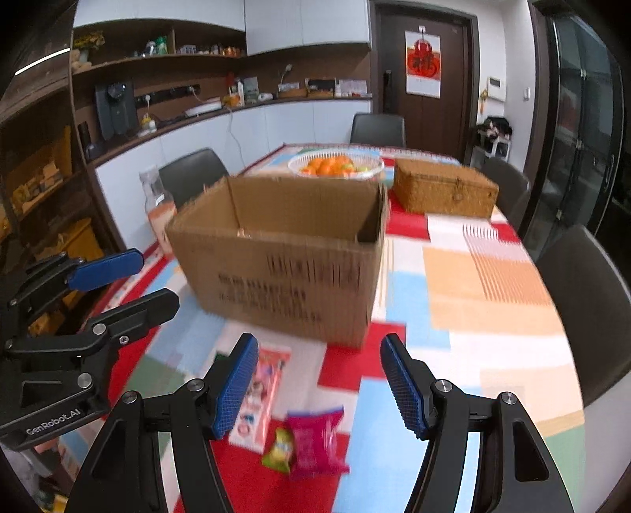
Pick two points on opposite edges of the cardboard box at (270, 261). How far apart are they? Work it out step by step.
Physical span ≈ 19.7 cm
Edge pixels: (260, 325), (284, 176)
Span in the image = √((284 − 260)² + (325 − 176)²) = 151 px
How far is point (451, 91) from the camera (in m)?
1.557
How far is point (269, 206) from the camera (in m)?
0.344
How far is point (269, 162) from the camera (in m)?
0.898
